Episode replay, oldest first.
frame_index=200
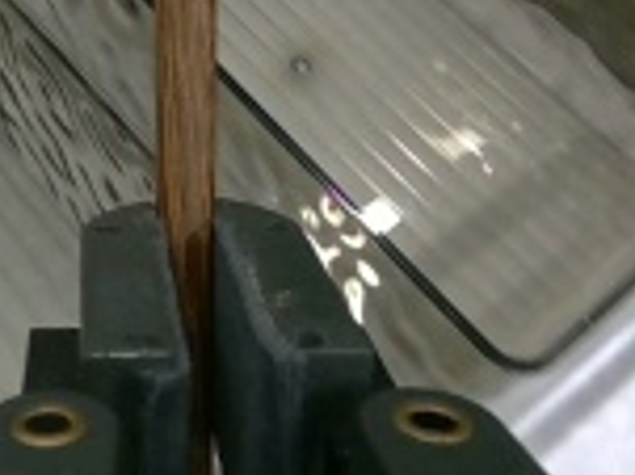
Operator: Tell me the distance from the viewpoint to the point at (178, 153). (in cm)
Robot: Its depth is about 9.7 cm.
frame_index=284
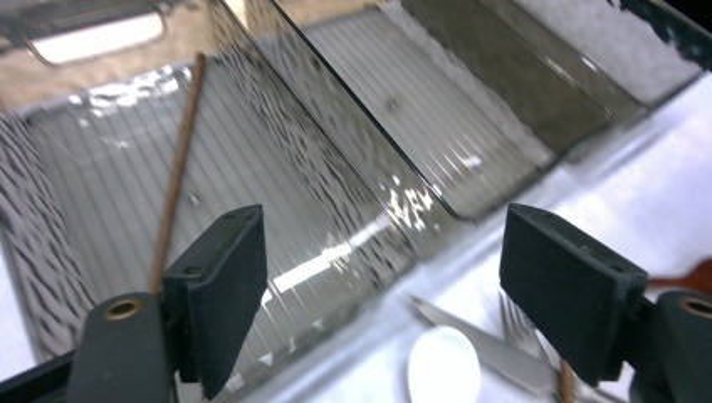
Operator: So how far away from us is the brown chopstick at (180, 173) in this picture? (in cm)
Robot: That's 26.0 cm.
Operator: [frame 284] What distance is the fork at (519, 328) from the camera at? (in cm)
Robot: I'd estimate 24.3 cm.
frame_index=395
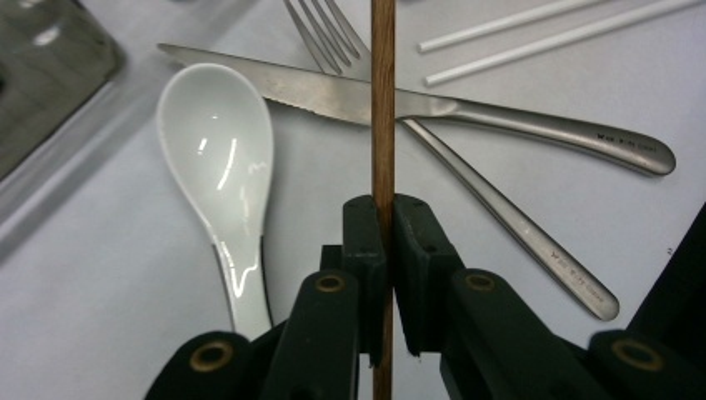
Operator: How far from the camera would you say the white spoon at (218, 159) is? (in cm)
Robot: That's 14.4 cm.
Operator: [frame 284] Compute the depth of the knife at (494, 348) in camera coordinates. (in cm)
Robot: It's roughly 23.0 cm from the lens.
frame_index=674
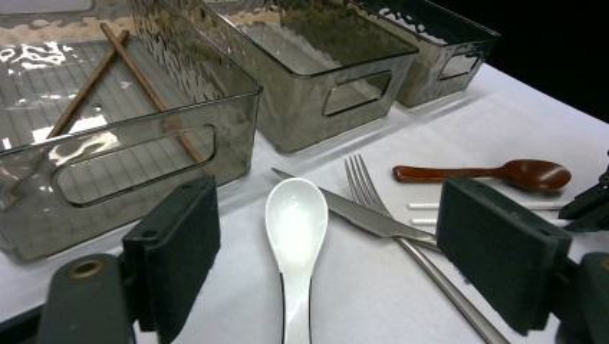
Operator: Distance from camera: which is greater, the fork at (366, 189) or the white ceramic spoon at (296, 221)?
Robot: My answer is the fork.
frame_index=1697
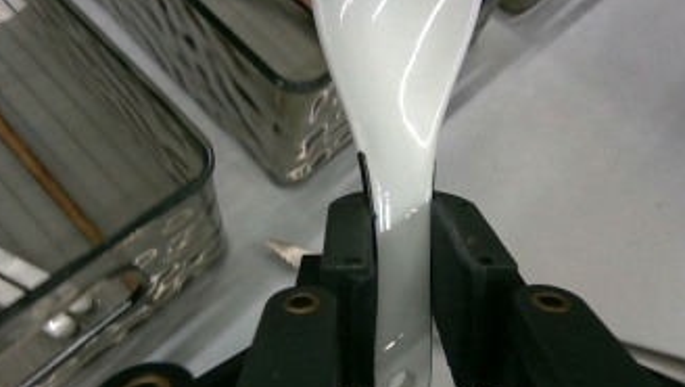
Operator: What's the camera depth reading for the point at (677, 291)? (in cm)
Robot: Around 21.2 cm.
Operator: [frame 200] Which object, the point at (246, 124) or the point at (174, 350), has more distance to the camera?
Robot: I'd go with the point at (246, 124).
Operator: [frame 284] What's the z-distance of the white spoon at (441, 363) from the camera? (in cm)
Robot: The depth is 21.6 cm.
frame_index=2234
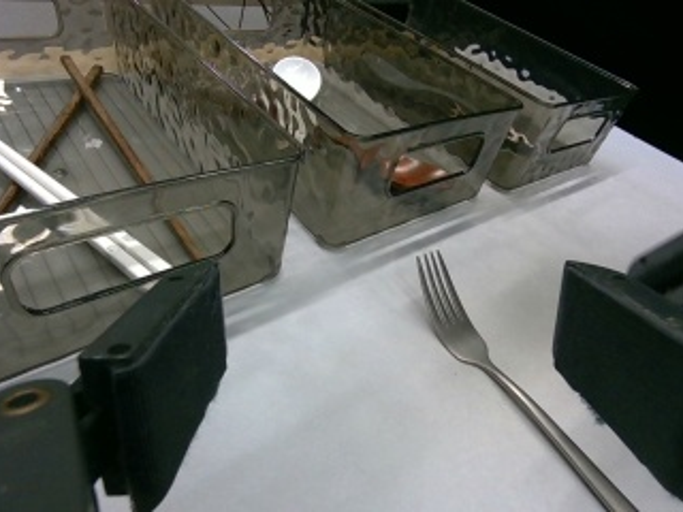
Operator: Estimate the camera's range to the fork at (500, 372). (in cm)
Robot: It's about 22.8 cm away.
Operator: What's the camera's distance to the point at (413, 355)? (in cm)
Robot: About 23.1 cm.
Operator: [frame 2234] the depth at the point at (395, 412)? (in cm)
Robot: 20.4 cm or so.
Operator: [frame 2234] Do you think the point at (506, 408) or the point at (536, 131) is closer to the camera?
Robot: The point at (506, 408), by the look of it.
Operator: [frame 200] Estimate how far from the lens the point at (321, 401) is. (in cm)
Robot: About 7.8 cm.
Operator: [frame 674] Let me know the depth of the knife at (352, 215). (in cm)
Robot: 22.6 cm.
